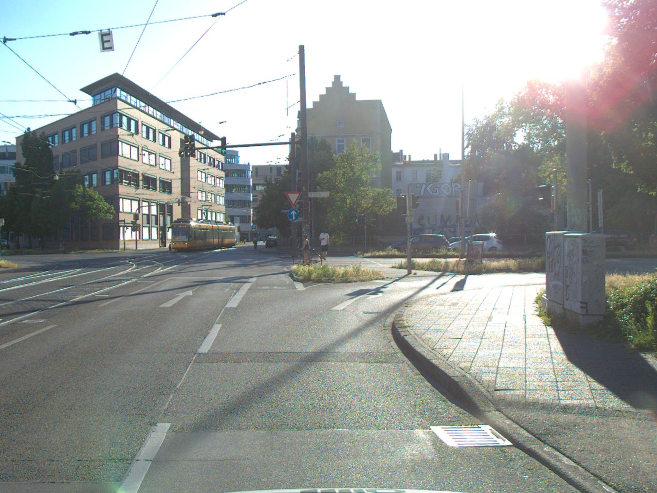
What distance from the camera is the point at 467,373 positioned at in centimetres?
711

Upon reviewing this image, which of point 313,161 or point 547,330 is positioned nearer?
point 547,330

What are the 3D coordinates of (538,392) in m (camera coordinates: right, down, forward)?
(2.02, 1.34, 6.42)

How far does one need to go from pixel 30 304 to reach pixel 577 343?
12261 mm

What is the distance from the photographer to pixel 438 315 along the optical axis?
12473 millimetres

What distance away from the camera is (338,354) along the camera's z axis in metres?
8.96

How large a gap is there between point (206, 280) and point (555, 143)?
6232 centimetres

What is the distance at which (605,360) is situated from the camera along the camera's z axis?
7495 millimetres

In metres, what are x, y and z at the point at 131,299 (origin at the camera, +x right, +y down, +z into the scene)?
(-4.95, 1.27, 16.57)

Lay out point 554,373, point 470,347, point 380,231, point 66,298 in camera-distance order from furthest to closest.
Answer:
1. point 380,231
2. point 66,298
3. point 470,347
4. point 554,373

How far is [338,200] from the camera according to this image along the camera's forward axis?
59.3 m

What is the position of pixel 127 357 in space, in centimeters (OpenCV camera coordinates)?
(-259, 137, 853)

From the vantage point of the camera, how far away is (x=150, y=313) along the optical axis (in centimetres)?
1361

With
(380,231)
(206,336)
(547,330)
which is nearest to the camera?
(547,330)

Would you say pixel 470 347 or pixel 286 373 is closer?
pixel 286 373

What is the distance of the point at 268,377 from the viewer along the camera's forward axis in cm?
743

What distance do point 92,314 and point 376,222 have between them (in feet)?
179

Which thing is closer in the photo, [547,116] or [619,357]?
[619,357]

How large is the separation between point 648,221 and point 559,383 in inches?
2146

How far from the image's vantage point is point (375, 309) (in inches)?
564

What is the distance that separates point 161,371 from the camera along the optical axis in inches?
300

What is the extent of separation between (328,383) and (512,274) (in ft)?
68.9

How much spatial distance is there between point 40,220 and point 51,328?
7189 centimetres
